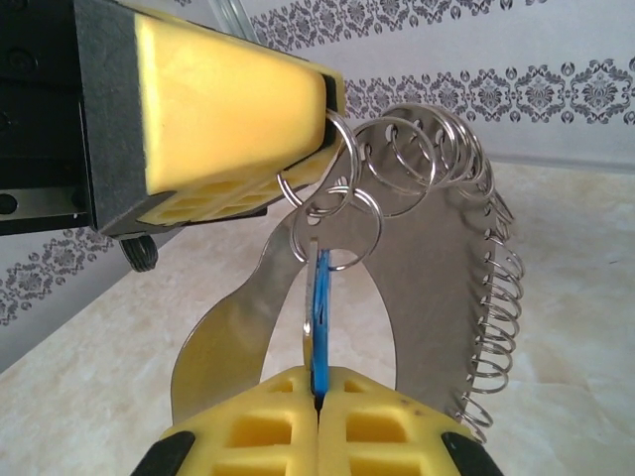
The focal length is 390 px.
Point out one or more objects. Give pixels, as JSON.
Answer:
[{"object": "small ring", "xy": [343, 226]}, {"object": "key", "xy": [317, 327]}, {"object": "keyring", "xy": [378, 230]}]

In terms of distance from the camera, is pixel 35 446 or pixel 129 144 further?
pixel 35 446

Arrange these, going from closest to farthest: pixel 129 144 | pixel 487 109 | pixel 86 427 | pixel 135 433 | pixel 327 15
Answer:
pixel 129 144, pixel 135 433, pixel 86 427, pixel 487 109, pixel 327 15

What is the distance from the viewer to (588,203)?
0.392 m

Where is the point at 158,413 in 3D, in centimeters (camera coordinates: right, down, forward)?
(-16.5, 17.7, 40.0)

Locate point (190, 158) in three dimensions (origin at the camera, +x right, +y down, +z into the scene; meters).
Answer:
(-0.025, -0.017, 0.077)

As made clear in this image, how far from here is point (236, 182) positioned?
0.285 ft

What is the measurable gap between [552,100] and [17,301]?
80.0cm

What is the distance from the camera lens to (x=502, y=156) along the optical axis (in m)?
0.529

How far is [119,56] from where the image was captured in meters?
0.080

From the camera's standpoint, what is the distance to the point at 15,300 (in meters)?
0.604

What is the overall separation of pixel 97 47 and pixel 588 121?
501mm

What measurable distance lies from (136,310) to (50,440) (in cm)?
18.4

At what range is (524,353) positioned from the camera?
304mm

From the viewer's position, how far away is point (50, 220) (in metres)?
0.120

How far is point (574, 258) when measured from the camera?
0.351 m

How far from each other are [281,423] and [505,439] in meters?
0.257

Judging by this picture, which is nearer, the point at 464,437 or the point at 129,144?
the point at 464,437
